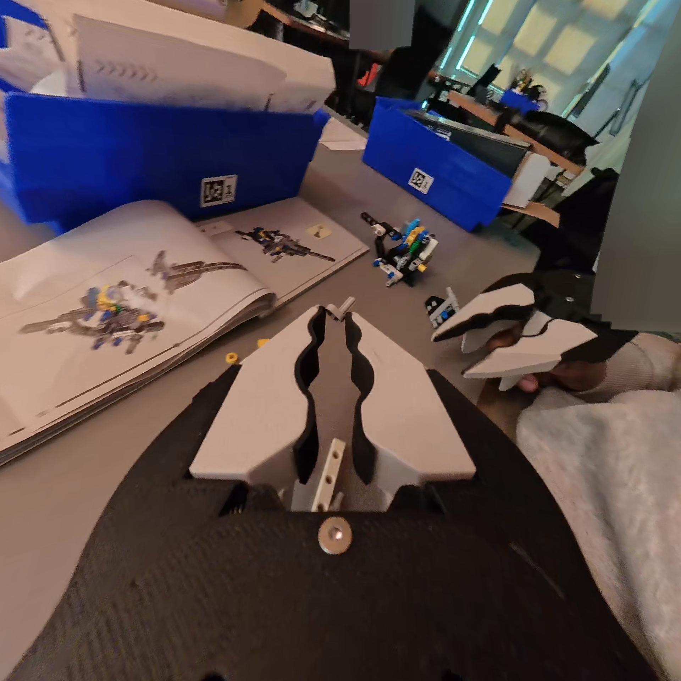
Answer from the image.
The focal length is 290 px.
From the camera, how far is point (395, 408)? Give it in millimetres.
80
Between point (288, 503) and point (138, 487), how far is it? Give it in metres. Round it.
0.12
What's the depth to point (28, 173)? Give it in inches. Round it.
7
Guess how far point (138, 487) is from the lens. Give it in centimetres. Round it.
6
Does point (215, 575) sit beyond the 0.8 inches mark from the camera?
Yes.
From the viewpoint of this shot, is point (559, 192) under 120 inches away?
No.
